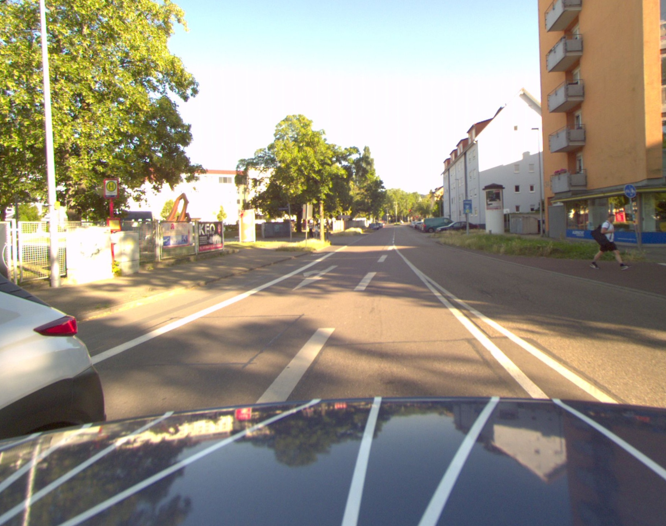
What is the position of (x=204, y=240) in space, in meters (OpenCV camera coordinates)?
(-6.02, -1.17, 17.65)

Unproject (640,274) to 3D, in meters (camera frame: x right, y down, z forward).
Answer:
(8.96, 0.39, 9.11)

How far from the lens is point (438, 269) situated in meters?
11.9

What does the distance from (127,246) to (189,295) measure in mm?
3988

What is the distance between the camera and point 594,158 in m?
17.8

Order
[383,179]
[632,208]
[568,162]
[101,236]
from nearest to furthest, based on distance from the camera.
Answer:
[101,236], [632,208], [568,162], [383,179]

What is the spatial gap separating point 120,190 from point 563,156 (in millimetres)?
25105

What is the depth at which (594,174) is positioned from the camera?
1797cm

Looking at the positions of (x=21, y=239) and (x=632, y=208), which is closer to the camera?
(x=21, y=239)

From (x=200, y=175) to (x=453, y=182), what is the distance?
2321 inches

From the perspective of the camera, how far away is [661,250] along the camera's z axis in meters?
13.7

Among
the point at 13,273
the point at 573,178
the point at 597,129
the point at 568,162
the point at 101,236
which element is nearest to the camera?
the point at 13,273

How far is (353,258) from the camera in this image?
685 inches

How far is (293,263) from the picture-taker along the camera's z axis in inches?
650

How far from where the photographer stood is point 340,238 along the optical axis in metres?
35.2

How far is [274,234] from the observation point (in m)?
39.1

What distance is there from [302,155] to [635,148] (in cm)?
1887

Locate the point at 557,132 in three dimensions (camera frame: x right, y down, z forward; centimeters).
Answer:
(1600, -918, 2203)

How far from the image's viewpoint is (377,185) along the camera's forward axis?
210 ft

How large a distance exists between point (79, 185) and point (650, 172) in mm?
23550

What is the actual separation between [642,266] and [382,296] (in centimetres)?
936

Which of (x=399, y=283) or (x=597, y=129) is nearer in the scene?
(x=399, y=283)

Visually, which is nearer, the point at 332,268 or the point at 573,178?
the point at 332,268
